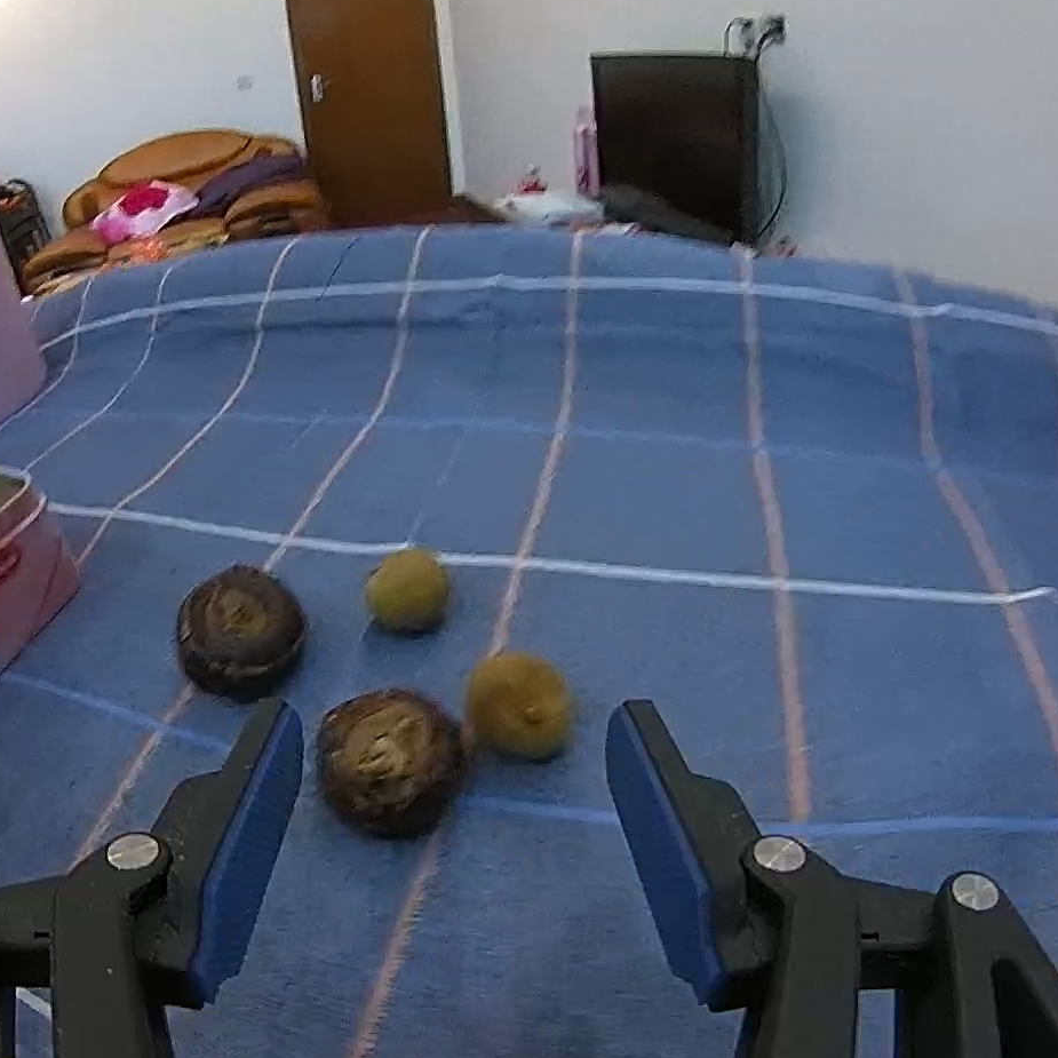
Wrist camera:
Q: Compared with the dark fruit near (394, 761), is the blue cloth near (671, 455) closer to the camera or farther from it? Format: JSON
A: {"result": "farther"}
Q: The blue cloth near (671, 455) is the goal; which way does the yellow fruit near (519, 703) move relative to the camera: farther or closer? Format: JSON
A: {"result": "farther"}
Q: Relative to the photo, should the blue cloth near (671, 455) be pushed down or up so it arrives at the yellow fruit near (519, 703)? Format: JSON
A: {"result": "down"}
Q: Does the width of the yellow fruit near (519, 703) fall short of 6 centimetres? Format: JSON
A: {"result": true}
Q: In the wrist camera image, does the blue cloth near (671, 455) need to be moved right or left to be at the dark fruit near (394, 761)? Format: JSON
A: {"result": "left"}
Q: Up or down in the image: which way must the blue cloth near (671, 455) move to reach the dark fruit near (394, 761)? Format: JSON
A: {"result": "down"}
